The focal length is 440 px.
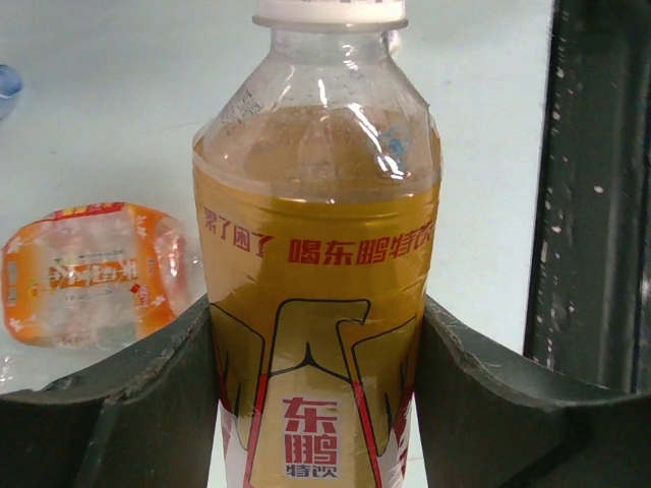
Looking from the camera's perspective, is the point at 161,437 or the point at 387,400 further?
the point at 387,400

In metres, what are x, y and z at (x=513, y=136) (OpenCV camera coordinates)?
(0.138, -0.079, 0.320)

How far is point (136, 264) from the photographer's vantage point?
35.7 cm

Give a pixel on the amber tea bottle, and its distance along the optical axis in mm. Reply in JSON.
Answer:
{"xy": [316, 224], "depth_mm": 84}

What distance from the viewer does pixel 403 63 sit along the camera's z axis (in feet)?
1.17

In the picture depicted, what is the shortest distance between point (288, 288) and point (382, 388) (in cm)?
3.9

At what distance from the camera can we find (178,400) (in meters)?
0.09

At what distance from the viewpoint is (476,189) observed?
0.32 m

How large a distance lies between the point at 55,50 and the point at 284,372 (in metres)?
0.53

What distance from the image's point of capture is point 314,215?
83 mm

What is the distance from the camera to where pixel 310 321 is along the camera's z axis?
0.10m

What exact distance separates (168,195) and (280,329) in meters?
0.34

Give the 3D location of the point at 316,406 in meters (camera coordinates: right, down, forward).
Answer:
(-0.002, 0.040, 0.109)

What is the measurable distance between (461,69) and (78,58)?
15.63 inches

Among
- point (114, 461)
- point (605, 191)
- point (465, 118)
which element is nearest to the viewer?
point (114, 461)

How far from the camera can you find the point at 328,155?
0.08m

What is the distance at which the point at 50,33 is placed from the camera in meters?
0.49

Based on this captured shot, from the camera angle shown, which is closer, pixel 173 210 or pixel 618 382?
pixel 618 382
